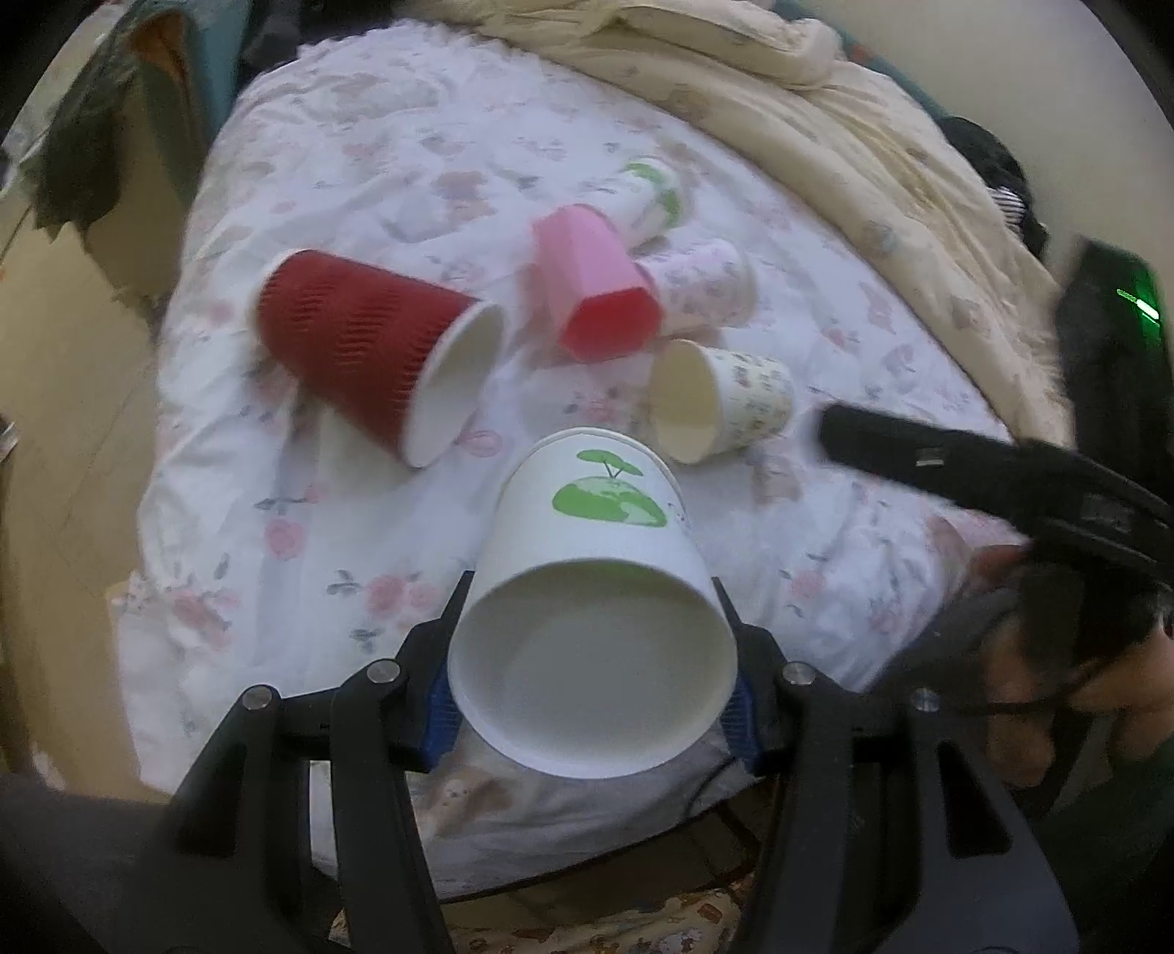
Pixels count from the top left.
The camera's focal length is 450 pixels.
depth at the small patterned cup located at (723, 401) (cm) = 22.1
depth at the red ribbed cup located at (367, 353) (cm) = 16.7
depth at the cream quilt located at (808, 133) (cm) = 40.7
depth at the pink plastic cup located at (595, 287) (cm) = 22.8
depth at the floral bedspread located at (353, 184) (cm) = 27.1
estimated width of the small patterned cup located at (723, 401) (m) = 0.087
